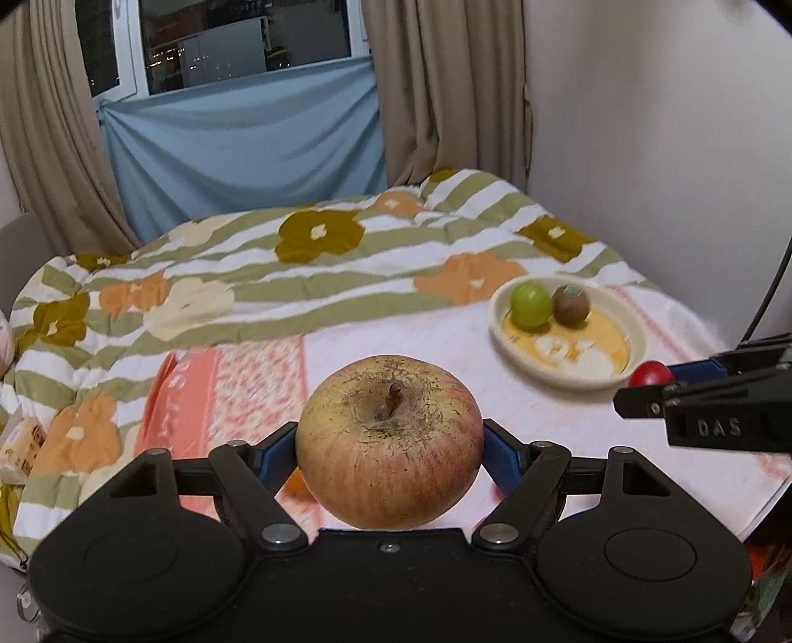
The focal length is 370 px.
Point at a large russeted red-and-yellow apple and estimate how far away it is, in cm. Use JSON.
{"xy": [389, 438], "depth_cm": 11.4}
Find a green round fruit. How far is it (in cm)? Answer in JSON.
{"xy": [532, 304], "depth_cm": 39.6}
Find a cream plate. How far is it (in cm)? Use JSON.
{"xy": [595, 355], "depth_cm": 37.9}
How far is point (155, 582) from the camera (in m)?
0.04
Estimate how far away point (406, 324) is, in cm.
45.3
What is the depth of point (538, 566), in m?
0.05
